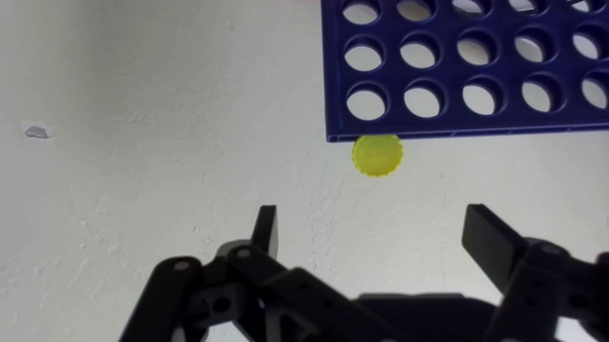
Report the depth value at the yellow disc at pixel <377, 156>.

216mm

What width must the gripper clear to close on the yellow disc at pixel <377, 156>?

31mm

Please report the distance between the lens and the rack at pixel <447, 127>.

204mm

